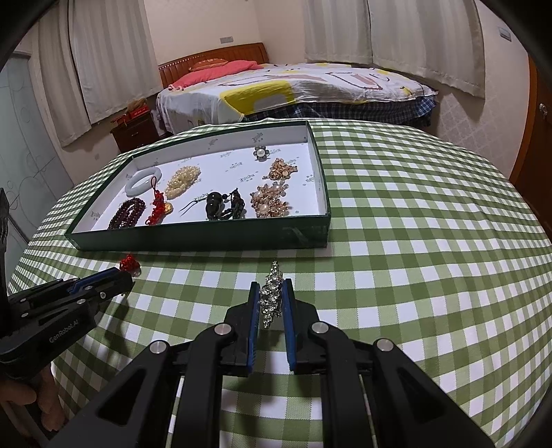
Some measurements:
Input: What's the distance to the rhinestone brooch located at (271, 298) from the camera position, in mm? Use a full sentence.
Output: Looking through the camera, the rhinestone brooch located at (271, 298) is about 113mm away.
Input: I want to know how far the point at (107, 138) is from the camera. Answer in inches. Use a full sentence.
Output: Along the camera's viewing axis, the point at (107, 138) is 66.5in out.
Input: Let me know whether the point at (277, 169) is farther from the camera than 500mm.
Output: no
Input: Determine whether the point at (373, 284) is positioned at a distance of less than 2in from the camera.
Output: no
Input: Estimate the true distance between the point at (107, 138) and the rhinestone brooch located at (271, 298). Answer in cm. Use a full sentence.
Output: Measured point to point, the point at (107, 138) and the rhinestone brooch located at (271, 298) are 268.1cm apart.
